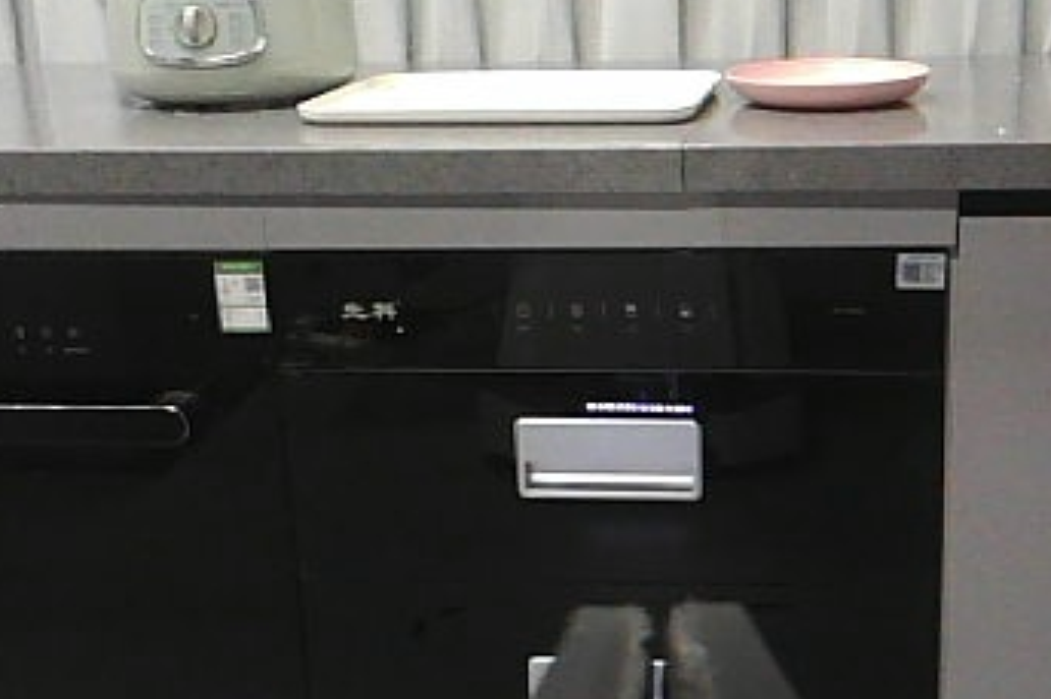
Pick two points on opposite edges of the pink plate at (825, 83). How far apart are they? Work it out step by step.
Actual size: about 18.0 cm
Edge pixels: (731, 83), (924, 83)
Apparent size = 924 - 731 = 193 px
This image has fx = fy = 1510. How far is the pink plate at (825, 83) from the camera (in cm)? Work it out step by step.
Distance = focal length * actual size / apparent size = 1510 * 18.0 / 193 = 140.8 cm
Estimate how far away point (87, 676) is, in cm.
141.7
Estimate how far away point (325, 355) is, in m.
1.29
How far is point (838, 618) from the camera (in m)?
1.38
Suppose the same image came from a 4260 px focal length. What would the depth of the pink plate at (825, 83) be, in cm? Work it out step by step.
Distance = focal length * actual size / apparent size = 4260 * 18.0 / 193 = 397.3 cm
